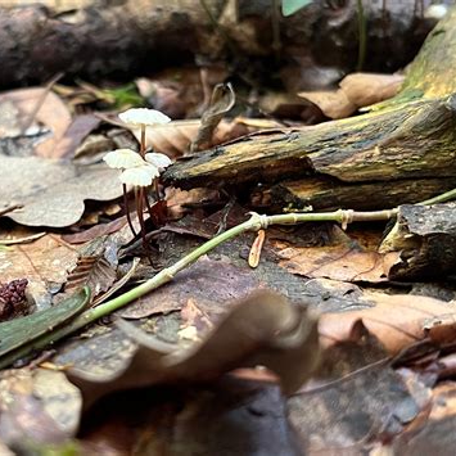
### Give the true size of the mushroom stem at pixel (140, 215) along its longest axis. Use cm.
1.3

### Between the dry brown leaf at pixel (220, 350) and the mushroom stem at pixel (140, 215), which is further from where the shot was taken?
mushroom stem

### Tell me how wide the small mushroom cluster at pixel (139, 163) is. Use cm.
1.2

### How much is the width of the mushroom stem at pixel (140, 215) in cm?
0.1

### Kindly provide the distance between the small mushroom cluster at pixel (139, 163) and the mushroom stem at pixel (140, 215). Use cm.
1.4

### What is the real-world size of the small mushroom cluster at pixel (139, 163) at its longest in cm?
2.6

